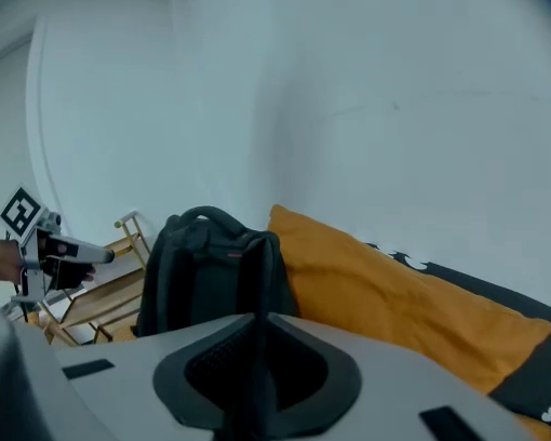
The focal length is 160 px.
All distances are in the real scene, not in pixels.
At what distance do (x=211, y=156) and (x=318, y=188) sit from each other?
668mm

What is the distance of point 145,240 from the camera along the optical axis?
0.755 m

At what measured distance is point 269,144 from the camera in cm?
49.1

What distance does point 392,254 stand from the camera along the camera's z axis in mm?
292

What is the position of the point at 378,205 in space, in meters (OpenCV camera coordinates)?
(0.207, -0.032, 0.304)

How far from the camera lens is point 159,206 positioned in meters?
0.822

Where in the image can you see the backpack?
(207,271)

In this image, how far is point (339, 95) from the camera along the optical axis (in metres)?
0.285

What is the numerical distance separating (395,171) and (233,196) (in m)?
0.672

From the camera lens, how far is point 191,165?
0.884m

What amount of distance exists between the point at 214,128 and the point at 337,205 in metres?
0.676

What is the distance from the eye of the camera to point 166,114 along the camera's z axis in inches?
29.02

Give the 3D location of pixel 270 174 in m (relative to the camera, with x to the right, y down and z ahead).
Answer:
(-0.015, -0.152, 0.536)

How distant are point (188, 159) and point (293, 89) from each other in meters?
0.751

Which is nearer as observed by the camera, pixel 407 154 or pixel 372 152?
pixel 407 154

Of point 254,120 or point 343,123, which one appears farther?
point 254,120

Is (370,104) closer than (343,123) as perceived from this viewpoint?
Yes

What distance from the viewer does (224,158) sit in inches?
29.04
